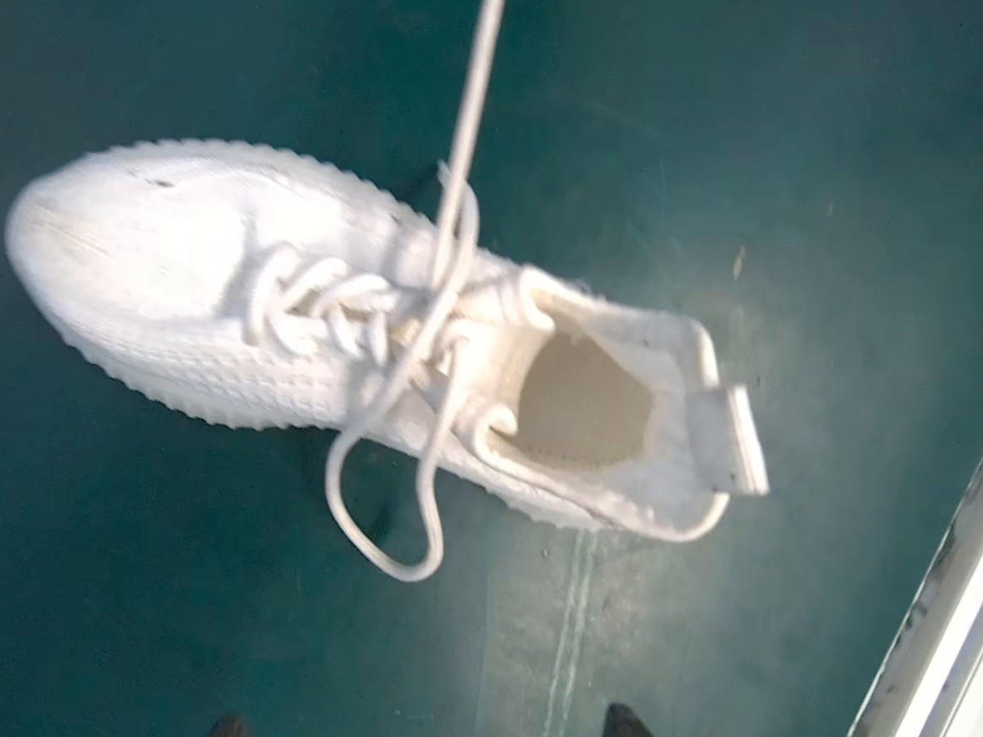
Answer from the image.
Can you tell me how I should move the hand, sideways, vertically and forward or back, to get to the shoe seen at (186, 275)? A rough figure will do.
Left: 74 mm, up: 41 mm and forward: 121 mm
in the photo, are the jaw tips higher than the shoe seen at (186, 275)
No
